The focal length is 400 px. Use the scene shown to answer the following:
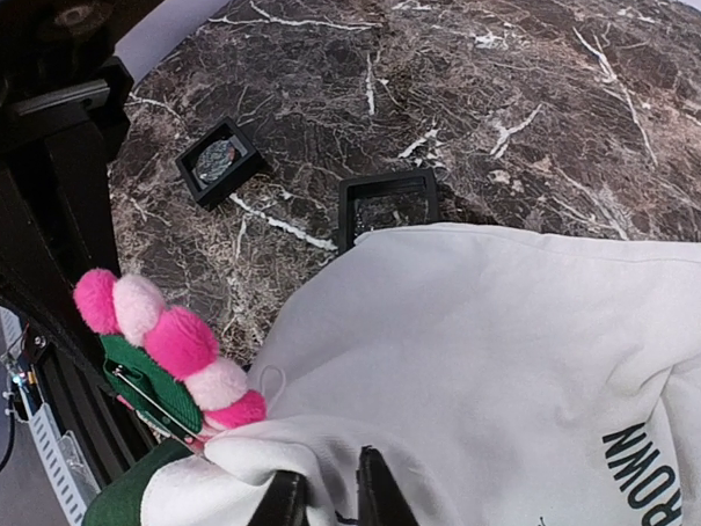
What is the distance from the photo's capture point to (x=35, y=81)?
59mm

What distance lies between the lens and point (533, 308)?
220 mm

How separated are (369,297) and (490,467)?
0.116 m

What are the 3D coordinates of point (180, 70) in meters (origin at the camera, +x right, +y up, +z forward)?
(-0.223, 0.256, 0.450)

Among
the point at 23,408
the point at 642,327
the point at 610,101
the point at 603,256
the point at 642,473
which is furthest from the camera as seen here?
the point at 23,408

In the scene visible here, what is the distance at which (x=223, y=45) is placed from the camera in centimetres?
44.2

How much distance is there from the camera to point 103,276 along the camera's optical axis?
88 millimetres

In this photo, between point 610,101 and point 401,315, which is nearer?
point 401,315

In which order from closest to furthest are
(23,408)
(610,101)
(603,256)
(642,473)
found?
1. (642,473)
2. (603,256)
3. (610,101)
4. (23,408)

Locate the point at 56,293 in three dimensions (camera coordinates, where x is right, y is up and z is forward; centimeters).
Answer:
(-8.1, -0.9, 8.9)

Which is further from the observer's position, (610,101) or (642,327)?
(610,101)

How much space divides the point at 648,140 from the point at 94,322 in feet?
1.189

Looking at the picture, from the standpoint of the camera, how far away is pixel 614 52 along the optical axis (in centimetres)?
28.2

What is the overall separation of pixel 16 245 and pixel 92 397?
11.68 inches

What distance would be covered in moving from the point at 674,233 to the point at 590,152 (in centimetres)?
8.9

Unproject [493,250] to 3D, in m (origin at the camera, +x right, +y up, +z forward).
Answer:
(0.089, 0.008, 0.239)

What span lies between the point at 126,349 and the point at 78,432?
315 mm

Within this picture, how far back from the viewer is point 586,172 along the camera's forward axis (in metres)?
0.254

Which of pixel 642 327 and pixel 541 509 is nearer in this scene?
pixel 541 509

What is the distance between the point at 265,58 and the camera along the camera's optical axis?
15.75 inches

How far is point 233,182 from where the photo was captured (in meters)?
0.329

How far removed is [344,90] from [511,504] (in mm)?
344

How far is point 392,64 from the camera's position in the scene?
34.3cm
